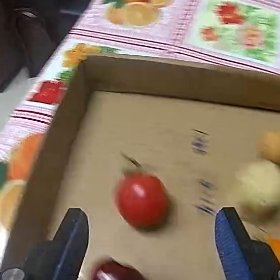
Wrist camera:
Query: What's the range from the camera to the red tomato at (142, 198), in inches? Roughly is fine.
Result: Depth: 7 inches.
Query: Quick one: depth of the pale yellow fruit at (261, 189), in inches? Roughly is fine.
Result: It's about 7 inches away.
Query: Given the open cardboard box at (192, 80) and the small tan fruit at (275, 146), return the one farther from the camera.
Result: The open cardboard box is more distant.
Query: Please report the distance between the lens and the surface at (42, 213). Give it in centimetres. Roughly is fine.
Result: The depth is 20 centimetres.
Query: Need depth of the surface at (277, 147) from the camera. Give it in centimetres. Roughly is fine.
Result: The surface at (277, 147) sits about 21 centimetres away.
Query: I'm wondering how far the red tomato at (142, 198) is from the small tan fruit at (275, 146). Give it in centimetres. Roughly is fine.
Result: That's roughly 11 centimetres.
